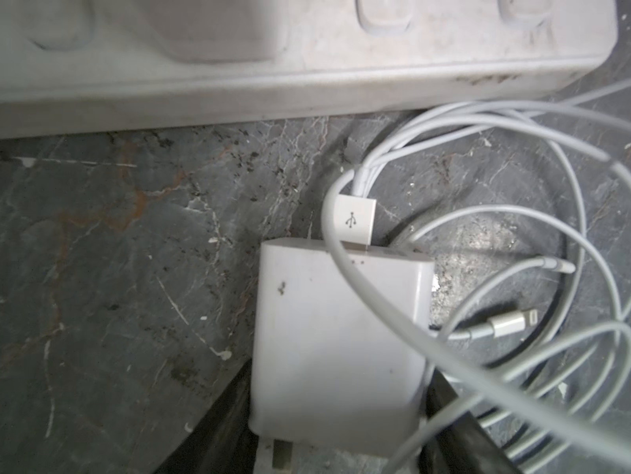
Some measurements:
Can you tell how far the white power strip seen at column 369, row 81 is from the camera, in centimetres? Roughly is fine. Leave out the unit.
7
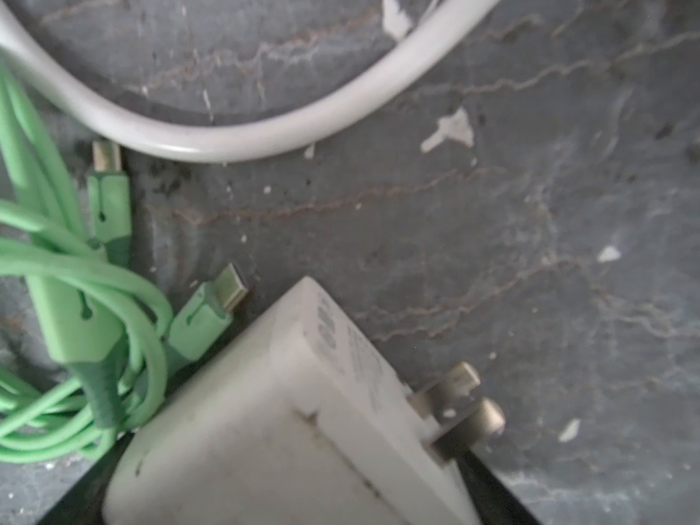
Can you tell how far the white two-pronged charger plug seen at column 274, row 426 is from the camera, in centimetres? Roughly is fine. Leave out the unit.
6
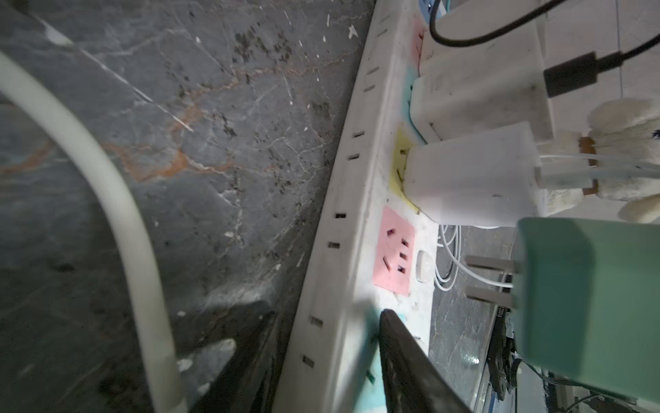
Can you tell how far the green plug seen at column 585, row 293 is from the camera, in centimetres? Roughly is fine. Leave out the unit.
6
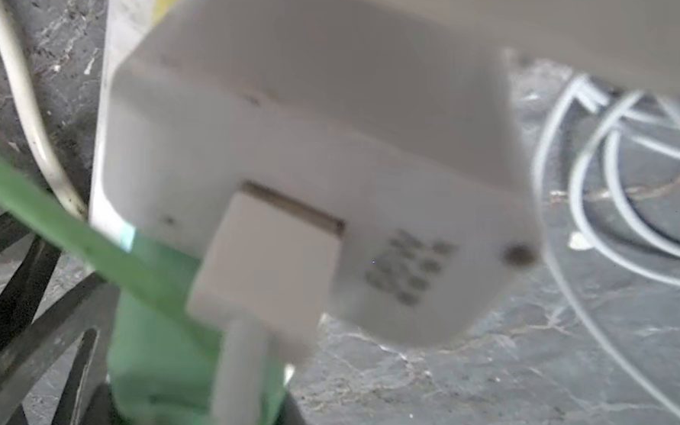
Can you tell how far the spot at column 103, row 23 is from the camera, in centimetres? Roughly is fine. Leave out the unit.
13
